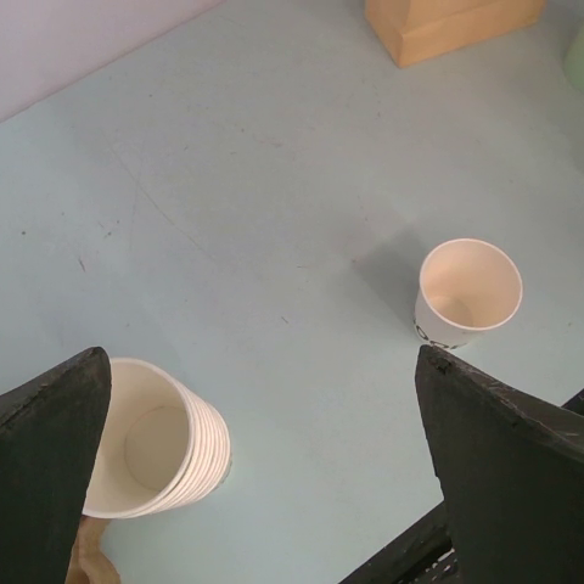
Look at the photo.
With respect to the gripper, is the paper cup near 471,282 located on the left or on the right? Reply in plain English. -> The paper cup near 471,282? right.
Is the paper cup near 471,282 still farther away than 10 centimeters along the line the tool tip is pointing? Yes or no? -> Yes.
